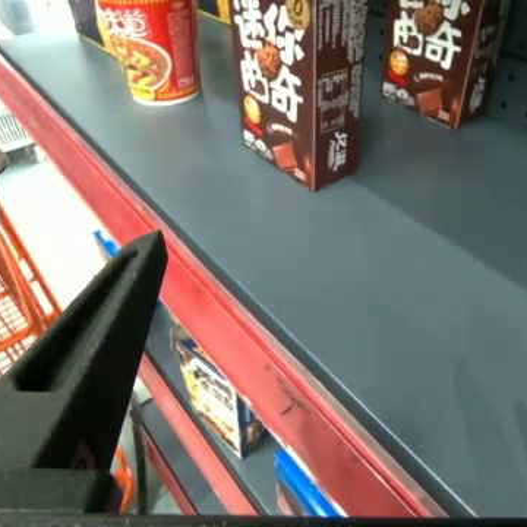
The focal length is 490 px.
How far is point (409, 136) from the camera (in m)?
0.424
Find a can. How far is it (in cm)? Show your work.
Position in the image: (150, 24)
Edge pixels: (113, 52), (196, 52)
Size in pixels = 196 - 113 = 83 px
Actual size ≈ 7.3 cm
Depth = focal length * actual size / size in pixels = 490 * 7.3 / 83 = 43.1 cm
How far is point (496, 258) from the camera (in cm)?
31.3
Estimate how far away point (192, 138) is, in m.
0.420
